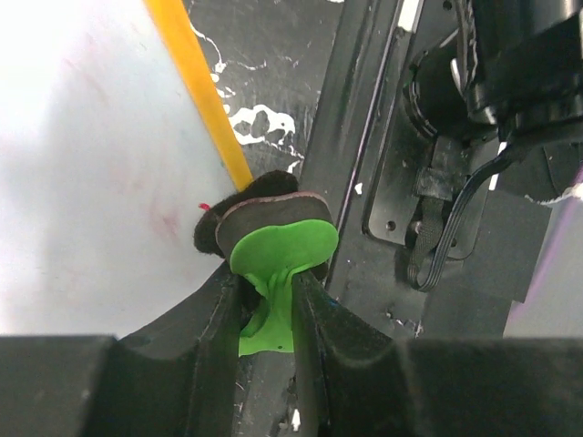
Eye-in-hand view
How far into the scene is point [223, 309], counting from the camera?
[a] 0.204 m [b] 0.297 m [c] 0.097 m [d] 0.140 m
[c]
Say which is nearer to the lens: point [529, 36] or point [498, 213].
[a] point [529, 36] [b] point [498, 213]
[a]
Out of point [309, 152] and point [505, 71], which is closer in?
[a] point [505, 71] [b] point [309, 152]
[a]
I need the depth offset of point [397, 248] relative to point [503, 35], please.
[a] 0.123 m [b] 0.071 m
[a]
